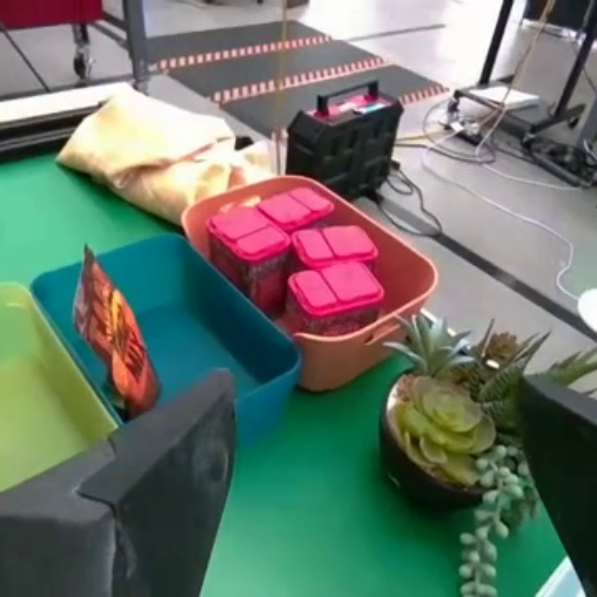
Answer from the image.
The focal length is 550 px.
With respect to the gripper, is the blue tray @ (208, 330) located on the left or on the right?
From what I can see, left.

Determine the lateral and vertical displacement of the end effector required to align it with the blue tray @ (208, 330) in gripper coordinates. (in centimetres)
Move 11 centimetres left and 13 centimetres down.

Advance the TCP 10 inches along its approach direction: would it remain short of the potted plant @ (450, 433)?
nope

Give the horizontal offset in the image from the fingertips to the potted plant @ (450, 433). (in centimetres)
About 6 centimetres right, I think.

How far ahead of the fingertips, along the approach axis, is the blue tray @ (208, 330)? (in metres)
It's 0.33 metres.

